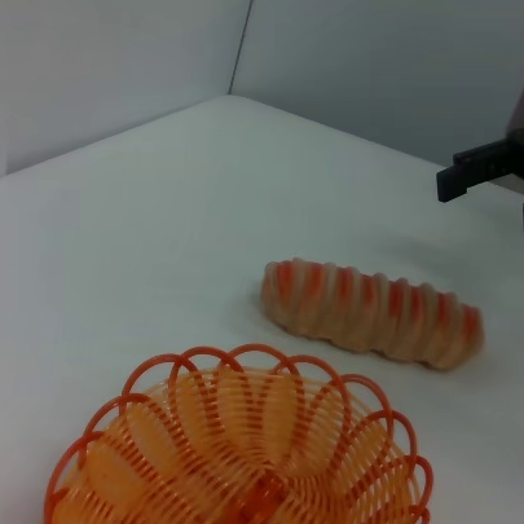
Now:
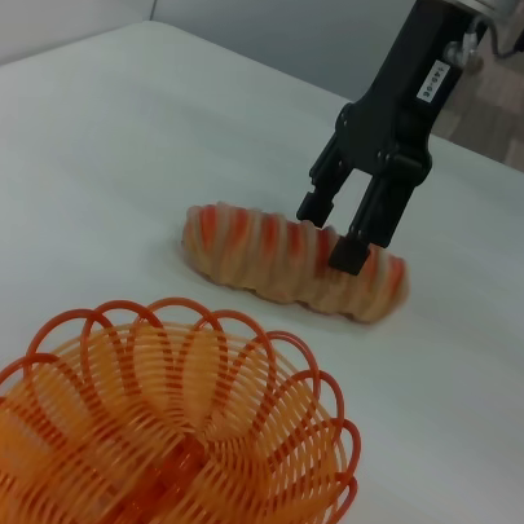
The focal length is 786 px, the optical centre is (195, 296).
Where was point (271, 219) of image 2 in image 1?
[344, 272]
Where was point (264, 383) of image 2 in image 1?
[340, 424]
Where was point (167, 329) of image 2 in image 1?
[248, 373]
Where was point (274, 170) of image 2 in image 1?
[349, 227]
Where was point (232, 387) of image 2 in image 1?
[309, 428]
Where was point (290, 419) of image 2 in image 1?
[366, 458]
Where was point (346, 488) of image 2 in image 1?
[419, 518]
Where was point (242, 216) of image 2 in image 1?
[317, 270]
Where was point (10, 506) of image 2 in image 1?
out of view
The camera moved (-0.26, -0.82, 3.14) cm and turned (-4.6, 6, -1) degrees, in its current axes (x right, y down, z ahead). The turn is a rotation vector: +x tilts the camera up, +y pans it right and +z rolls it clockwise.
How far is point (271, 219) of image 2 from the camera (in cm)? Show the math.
Match in image 1: (344, 272)
Lens distortion: small
With the camera's turn undone = (344, 272) rotated by (4.6, -6, 1) degrees = (262, 211)
Shift in x = 262 - 271 = -9 px, too small to triangulate
Depth by eye ~ 46.2 cm
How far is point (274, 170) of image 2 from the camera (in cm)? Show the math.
Match in image 1: (349, 227)
Lens distortion: small
With the camera's turn undone = (349, 227) rotated by (4.6, -6, 1) degrees = (268, 166)
Shift in x = 268 - 274 = -6 px, too small to triangulate
Depth by eye ~ 62.3 cm
